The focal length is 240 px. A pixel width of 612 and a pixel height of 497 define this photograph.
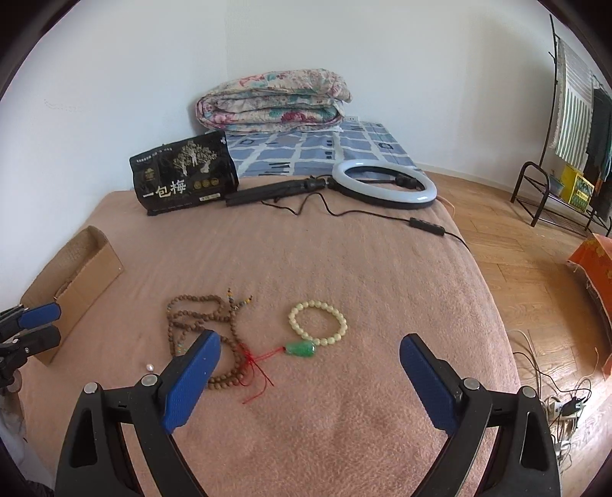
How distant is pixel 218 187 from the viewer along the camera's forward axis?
0.45m

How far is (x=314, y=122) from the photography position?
3.168 ft

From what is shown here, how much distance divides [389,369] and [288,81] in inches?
43.70

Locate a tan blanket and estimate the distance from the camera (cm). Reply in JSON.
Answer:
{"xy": [344, 268], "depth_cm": 32.1}

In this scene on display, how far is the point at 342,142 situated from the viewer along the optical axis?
2.785 ft

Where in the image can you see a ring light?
(383, 187)

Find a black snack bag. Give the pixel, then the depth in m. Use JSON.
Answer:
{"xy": [184, 180], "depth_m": 0.432}

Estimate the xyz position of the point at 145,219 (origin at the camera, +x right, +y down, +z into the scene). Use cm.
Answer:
(-38.1, -10.9, 45.1)

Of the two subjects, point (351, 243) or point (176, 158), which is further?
point (176, 158)

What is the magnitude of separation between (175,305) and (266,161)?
0.57 meters

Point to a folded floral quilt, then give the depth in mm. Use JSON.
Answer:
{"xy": [272, 101], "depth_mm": 899}

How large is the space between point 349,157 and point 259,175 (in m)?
0.30

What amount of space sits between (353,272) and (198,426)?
266 millimetres

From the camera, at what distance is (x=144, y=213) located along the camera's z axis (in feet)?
1.54

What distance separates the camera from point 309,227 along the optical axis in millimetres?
394

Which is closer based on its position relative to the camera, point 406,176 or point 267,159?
point 406,176

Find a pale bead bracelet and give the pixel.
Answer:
(318, 320)

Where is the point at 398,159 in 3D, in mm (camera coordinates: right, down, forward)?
(316, -370, 722)

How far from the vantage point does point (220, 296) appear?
0.29m

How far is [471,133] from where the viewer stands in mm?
1186

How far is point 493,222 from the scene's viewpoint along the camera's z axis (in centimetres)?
102.1

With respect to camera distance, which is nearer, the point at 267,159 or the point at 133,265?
the point at 133,265
